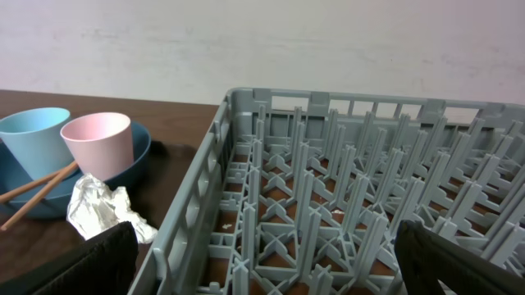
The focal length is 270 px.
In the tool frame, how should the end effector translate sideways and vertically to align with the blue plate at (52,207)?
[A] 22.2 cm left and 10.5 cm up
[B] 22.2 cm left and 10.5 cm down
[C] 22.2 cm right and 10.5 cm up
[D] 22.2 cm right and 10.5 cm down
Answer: [B] 22.2 cm left and 10.5 cm down
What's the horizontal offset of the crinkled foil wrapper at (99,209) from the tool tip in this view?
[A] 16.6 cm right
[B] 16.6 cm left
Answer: [B] 16.6 cm left
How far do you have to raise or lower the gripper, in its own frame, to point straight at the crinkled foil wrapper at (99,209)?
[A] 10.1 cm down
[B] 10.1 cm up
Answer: [A] 10.1 cm down
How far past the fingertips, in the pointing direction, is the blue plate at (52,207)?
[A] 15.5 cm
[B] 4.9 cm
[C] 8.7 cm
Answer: [A] 15.5 cm
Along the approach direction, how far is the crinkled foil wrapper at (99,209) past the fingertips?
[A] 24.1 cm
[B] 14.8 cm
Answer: [B] 14.8 cm
